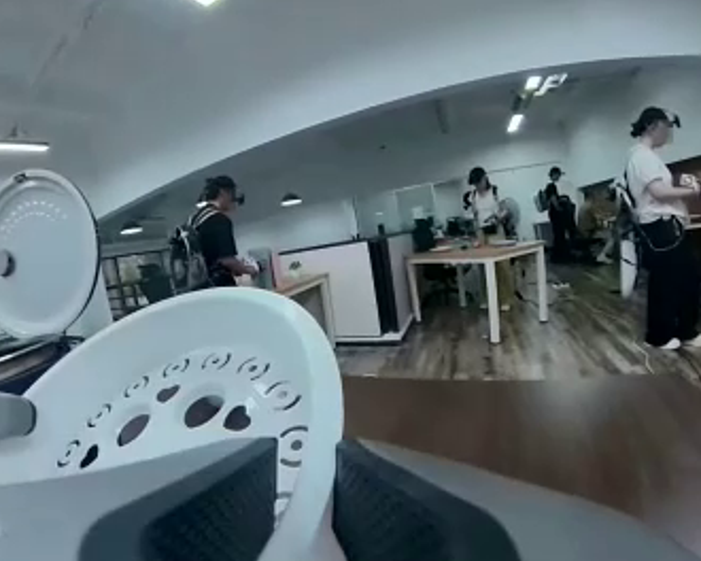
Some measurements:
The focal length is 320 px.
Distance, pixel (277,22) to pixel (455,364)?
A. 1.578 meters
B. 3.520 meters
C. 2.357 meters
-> B.
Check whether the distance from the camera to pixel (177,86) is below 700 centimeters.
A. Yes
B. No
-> A.
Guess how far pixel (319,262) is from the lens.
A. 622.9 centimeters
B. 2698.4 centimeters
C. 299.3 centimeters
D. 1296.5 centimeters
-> C.
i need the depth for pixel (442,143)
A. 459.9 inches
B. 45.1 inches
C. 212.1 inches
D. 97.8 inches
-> C.
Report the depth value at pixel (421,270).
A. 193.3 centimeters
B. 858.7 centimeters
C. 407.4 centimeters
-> C.
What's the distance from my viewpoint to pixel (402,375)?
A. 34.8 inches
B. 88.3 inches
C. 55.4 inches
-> B.
